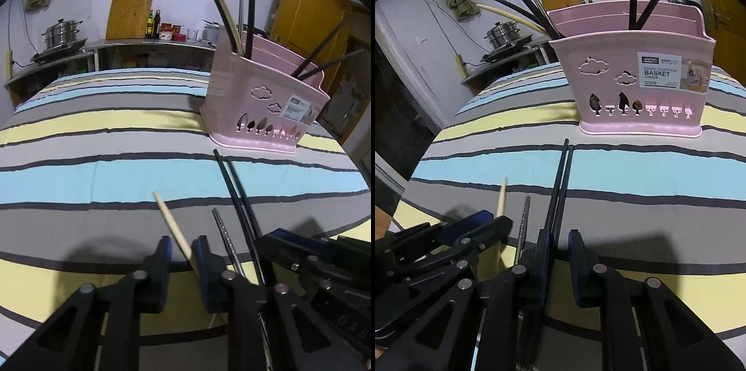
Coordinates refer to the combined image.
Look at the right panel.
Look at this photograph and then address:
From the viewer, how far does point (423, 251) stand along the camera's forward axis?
0.107 m

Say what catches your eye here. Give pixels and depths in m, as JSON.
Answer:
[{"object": "desk", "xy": [644, 217], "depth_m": 0.114}]

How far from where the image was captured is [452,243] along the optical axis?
4.88 inches

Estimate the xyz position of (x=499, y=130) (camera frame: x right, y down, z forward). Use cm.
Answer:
(-9.1, -8.4, 24.6)

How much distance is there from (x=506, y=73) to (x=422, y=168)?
123.4 centimetres

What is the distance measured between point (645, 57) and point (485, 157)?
0.212 m

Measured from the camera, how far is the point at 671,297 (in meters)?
0.052

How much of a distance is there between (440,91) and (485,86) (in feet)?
1.441

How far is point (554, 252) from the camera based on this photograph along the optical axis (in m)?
0.121

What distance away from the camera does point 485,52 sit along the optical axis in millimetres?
1214

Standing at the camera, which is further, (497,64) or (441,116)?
(441,116)

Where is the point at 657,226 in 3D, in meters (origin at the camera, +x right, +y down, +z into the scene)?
(0.068, 0.028, 0.107)

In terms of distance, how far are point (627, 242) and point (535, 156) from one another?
0.409 ft

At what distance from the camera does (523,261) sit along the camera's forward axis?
0.084 m

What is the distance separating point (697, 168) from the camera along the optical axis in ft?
0.386

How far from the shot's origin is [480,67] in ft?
3.632

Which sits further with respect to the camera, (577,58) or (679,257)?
(577,58)

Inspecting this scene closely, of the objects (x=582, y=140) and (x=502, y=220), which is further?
(x=582, y=140)
